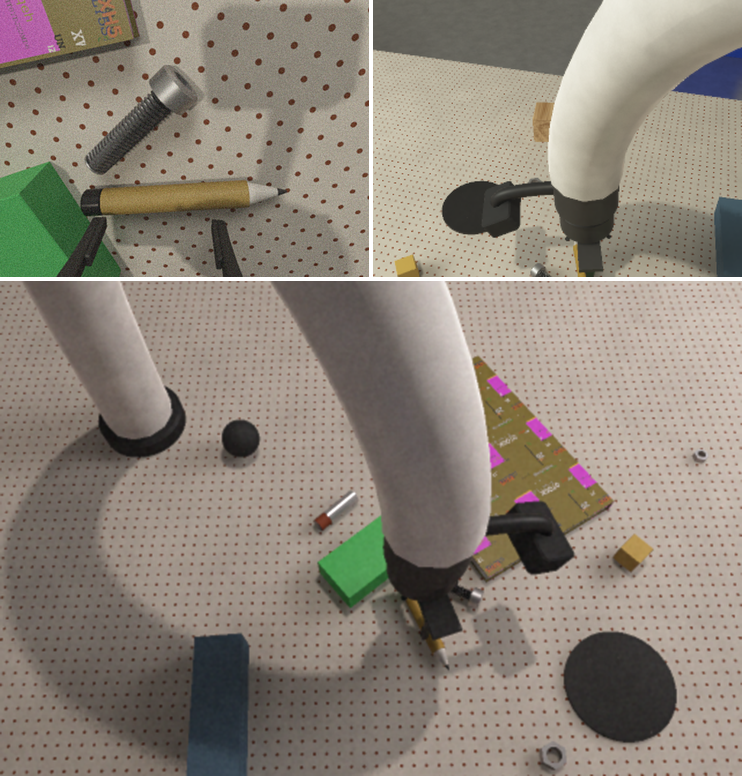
Operator: Tell me how far into the scene the block @ 43,226 sits, measured from the camera. (Unit: cm) Roughly is fine. Digits only.
Robot: 11
Operator: How far away from the viewer does the surface at 242,130 sit, in cm? Roughly is fine. Digits only.
Robot: 12
Operator: Between the block @ 43,226 and the bolt @ 143,118, how far is it, in cm? Roughly is fine. Digits only.
Robot: 6
Operator: Along the viewing direction, how far away is the marker @ 174,197, in cm? Roughly is fine. Digits only.
Robot: 12
